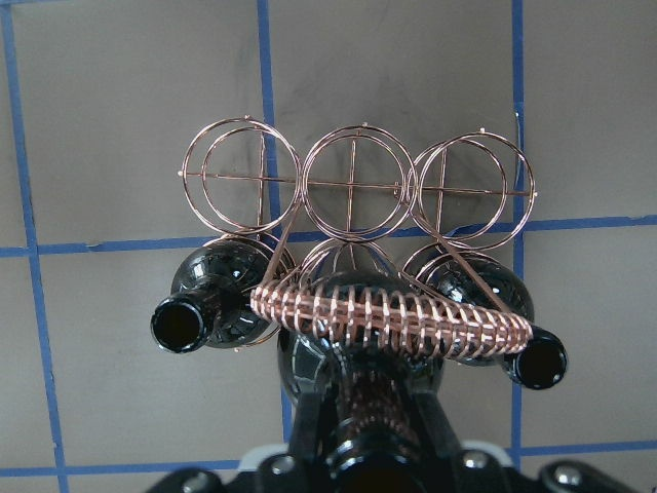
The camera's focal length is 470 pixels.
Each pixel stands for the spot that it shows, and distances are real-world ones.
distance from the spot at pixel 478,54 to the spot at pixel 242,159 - 24.3 cm
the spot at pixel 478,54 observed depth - 44.3 cm
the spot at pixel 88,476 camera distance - 50.3 cm
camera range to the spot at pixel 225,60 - 44.5 cm
